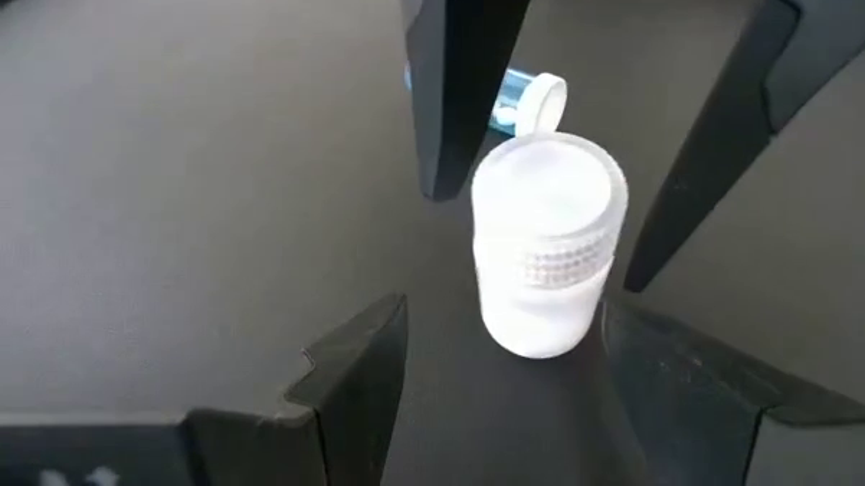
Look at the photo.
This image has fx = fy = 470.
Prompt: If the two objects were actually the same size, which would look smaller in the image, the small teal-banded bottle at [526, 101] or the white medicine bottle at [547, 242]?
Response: the small teal-banded bottle

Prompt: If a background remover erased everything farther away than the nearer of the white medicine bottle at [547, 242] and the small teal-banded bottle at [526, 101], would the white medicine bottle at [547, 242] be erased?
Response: no

